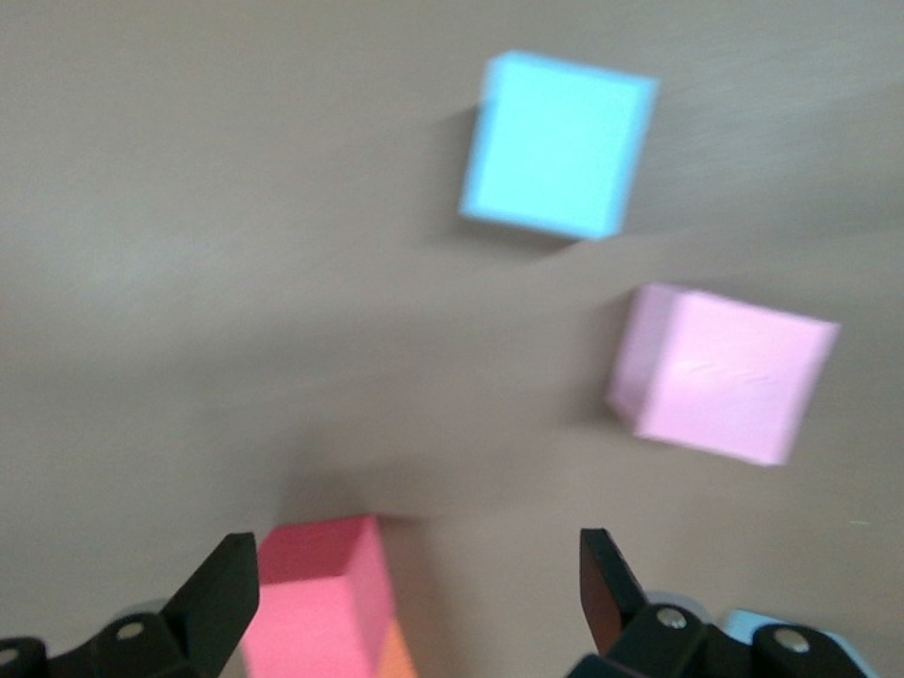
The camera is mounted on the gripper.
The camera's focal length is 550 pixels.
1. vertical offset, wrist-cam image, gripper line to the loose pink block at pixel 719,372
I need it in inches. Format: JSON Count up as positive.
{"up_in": 1.6}
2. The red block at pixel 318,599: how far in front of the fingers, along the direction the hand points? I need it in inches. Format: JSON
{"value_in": 3.2}
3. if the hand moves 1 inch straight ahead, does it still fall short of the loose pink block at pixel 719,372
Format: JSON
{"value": true}
